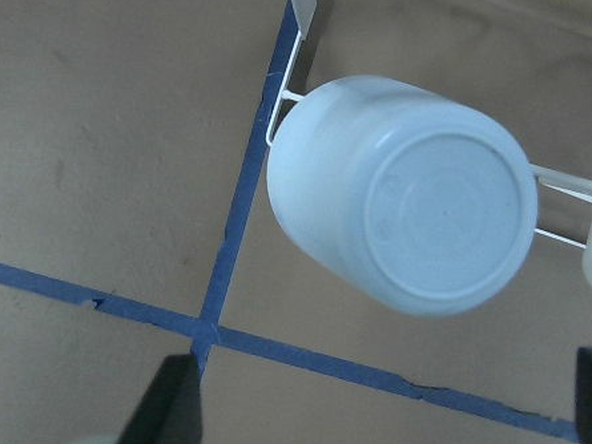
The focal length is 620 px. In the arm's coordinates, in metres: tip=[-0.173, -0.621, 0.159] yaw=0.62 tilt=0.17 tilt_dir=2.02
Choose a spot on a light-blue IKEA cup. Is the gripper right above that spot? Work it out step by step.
Light-blue IKEA cup: at (398, 185)
Going straight down, the gripper lands at: (353, 271)
Gap right in the image ≈ 0.005 m
Gap up in the image ≈ 0.046 m
Image right, in the arm's axes = (cos(yaw), sin(yaw)) = (cos(0.62), sin(0.62)) = (0.814, 0.581)
Image up, in the arm's axes = (-sin(yaw), cos(yaw)) = (-0.581, 0.814)
Move = gap right · image right + gap up · image up = 0.005 · (0.814, 0.581) + 0.046 · (-0.581, 0.814) = (-0.023, 0.040) m
New position = tip + move = (-0.173, -0.621) + (-0.023, 0.040) = (-0.196, -0.581) m
Length of the move = √((-0.023)² + 0.040²) = 0.046 m
Lined up (within 0.02 m)? 0.046 ≥ 0.02, so no
